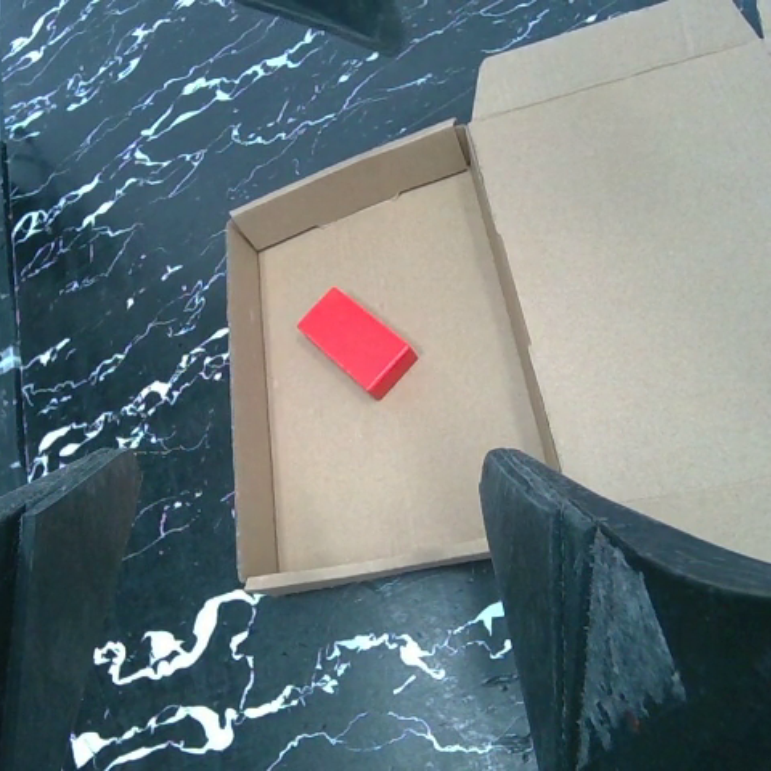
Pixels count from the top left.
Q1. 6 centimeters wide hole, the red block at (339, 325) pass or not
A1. yes

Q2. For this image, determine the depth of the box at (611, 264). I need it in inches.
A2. I'd estimate 9.9 inches.

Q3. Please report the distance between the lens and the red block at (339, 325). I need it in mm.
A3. 310 millimeters.

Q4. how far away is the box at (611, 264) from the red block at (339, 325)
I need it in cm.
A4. They're about 12.5 centimeters apart.

